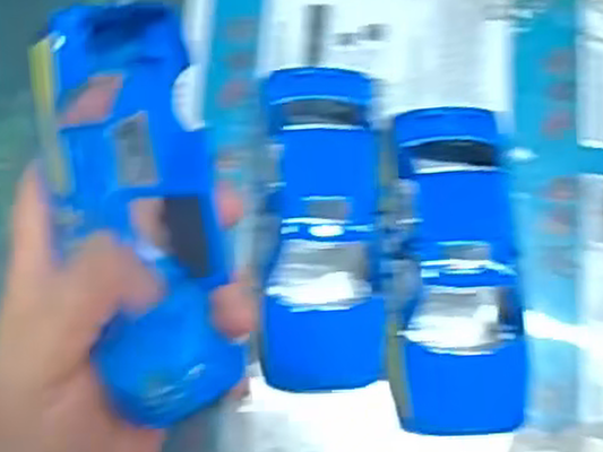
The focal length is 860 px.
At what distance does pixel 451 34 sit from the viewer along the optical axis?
1.262 feet

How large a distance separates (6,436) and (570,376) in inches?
8.59

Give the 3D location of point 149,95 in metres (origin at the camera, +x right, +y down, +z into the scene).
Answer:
(-0.051, -0.044, 0.288)

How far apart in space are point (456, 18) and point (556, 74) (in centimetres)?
5.0

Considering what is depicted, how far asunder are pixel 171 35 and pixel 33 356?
11.2 centimetres

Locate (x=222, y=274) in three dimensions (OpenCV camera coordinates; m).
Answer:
(-0.027, 0.017, 0.295)

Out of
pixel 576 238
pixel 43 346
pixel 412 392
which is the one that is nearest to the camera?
pixel 43 346

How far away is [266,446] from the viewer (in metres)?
0.336

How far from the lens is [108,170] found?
0.961ft

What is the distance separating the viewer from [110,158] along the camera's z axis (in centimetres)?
29.4

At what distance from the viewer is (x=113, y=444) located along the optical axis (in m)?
0.278

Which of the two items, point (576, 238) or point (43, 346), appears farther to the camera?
point (576, 238)

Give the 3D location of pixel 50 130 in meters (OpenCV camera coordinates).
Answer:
(-0.074, -0.028, 0.252)

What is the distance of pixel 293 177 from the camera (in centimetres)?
32.4

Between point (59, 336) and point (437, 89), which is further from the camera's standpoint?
point (437, 89)

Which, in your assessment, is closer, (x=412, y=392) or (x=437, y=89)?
(x=412, y=392)

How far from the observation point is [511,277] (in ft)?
1.048

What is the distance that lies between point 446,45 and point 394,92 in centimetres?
3.4

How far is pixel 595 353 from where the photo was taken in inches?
13.83

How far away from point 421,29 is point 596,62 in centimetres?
7.7

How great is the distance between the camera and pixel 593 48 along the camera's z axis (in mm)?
380

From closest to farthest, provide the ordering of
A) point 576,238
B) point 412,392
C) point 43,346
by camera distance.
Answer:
point 43,346 < point 412,392 < point 576,238
